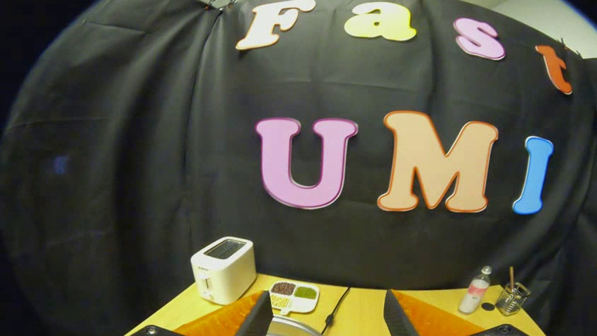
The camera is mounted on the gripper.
Question: How far from the camera would you say point column 494, row 220 is?
Answer: The image puts point column 494, row 220 at a depth of 49 cm.

Question: Which has the larger depth value, the tray at pixel column 294, row 296 or the bottle at pixel column 475, row 290?
Answer: In terms of distance to the camera, between the tray at pixel column 294, row 296 and the bottle at pixel column 475, row 290 the larger belongs to the tray.

Question: Which of point column 286, row 97 and the toaster at pixel column 223, row 269 is at the greater distance from the camera?
Answer: Measured from the camera, the farther of point column 286, row 97 and the toaster at pixel column 223, row 269 is point column 286, row 97.

Question: Tell me: point column 246, row 92 or point column 380, row 236, which is nearer the camera?
Answer: Comparing point column 246, row 92 with point column 380, row 236, the nearer to the camera is point column 380, row 236.

